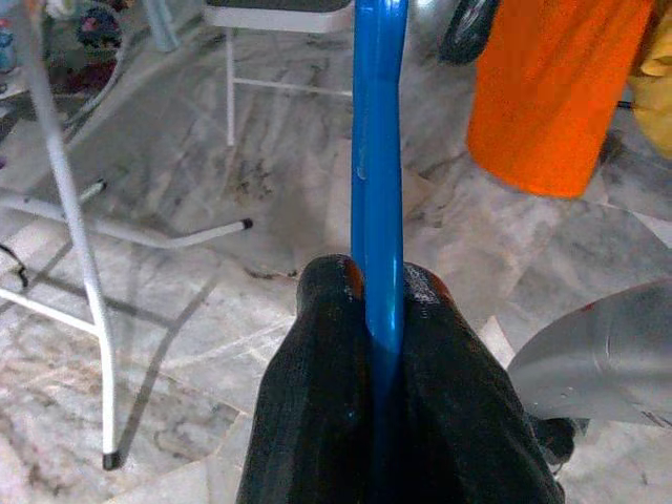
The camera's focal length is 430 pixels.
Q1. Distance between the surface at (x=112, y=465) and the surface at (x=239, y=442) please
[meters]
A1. 0.220

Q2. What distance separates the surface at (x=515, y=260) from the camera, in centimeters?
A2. 96.3

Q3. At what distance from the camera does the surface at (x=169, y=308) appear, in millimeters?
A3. 924

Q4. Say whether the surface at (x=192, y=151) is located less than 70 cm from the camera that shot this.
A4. No.

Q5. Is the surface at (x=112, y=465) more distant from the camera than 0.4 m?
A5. Yes.

